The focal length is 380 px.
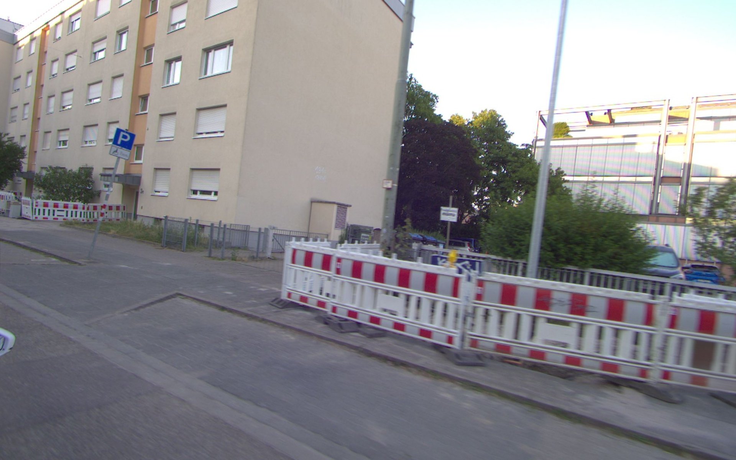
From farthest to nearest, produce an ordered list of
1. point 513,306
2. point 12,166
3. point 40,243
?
point 12,166
point 40,243
point 513,306

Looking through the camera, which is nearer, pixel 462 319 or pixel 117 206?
pixel 462 319

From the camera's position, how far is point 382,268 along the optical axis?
17.7 ft

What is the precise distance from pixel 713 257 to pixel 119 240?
61.7 feet

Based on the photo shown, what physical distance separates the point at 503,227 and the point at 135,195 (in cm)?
2190

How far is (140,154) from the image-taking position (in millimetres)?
22707

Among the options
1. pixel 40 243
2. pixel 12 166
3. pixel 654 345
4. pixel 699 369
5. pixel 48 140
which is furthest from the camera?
pixel 48 140

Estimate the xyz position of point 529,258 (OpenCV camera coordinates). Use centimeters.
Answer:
(359, 39, 849)

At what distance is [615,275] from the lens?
777 cm

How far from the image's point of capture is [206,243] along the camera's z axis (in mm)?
15216

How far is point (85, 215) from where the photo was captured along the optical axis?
22595 mm

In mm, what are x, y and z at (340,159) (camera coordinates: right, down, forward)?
(-1608, -4369, 21158)

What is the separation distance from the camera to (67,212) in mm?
19549

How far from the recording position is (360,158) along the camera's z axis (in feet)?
74.2

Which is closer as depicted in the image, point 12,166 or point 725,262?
point 725,262

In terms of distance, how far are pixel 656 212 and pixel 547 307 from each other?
41810mm

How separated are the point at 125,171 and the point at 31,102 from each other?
65.2 ft

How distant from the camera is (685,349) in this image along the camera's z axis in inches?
220

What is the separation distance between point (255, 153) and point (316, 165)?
3.86 meters

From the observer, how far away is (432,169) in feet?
81.2

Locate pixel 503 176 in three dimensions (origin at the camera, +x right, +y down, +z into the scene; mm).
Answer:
(12937, -5955, 36539)

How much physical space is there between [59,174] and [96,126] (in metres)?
3.95

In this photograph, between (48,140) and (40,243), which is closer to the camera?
(40,243)
